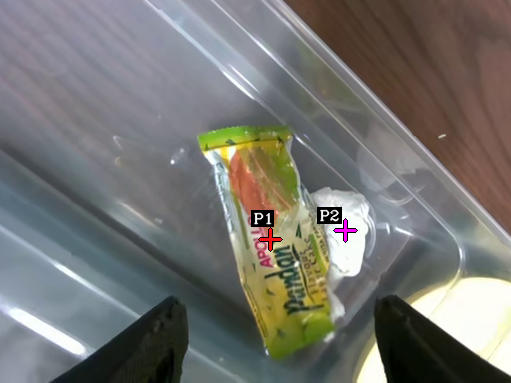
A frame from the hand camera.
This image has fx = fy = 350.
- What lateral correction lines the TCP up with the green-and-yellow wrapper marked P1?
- 0.4 cm to the left
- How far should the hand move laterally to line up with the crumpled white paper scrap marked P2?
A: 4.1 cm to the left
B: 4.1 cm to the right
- B
